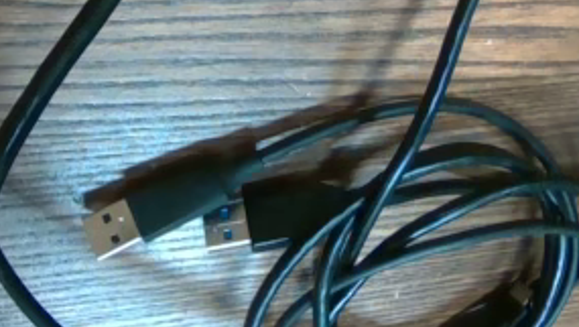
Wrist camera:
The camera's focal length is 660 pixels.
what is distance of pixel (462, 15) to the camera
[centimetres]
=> Its depth is about 16.5 cm.
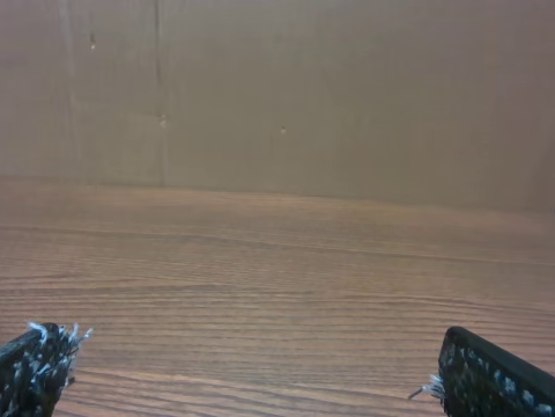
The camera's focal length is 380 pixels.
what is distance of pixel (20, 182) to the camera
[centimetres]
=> Its depth is about 61.2 cm.
